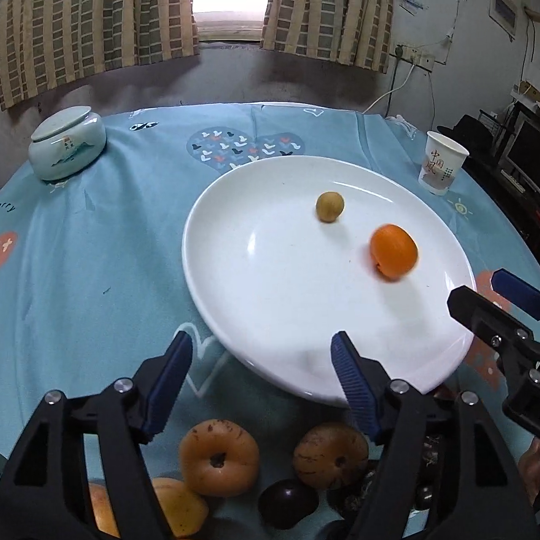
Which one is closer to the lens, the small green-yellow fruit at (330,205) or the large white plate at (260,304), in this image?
The large white plate.
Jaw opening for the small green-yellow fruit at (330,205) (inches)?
1.1 in.
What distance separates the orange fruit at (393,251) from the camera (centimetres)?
18.2 cm.
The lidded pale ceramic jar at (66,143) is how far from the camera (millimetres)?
251 mm.
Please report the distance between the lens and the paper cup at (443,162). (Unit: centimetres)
27.7 cm.
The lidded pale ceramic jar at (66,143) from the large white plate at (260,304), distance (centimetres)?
33.9 cm.
